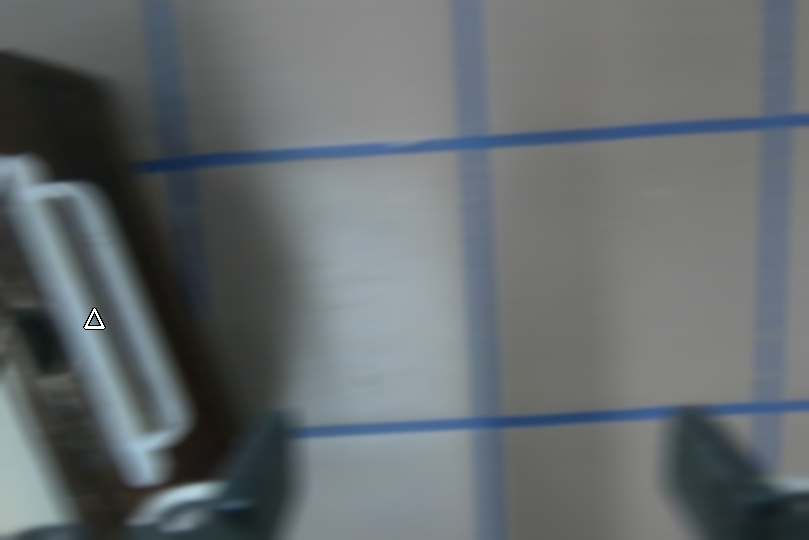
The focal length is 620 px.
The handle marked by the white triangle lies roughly 29.4 centimeters from the fingertips.
